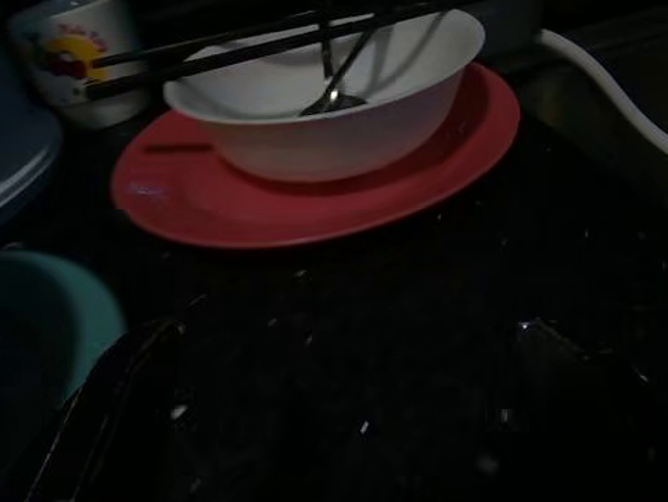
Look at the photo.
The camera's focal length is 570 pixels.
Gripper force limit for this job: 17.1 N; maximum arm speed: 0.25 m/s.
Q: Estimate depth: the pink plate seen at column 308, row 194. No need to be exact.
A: About 28 centimeters
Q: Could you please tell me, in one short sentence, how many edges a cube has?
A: A cube has 12 edges.
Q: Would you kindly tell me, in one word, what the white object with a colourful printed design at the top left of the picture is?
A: Mug
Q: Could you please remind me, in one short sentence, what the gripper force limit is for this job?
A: The gripper force limit for this job is 17.1 N.
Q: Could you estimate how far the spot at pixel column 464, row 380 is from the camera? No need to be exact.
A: About 18 centimeters
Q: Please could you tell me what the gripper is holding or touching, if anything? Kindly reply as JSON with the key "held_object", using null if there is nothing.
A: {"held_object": null}
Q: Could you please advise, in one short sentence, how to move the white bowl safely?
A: Take the chopsticks and spoon out first, then grip the bowl firmly by its rim and lift it slowly while keeping it level.
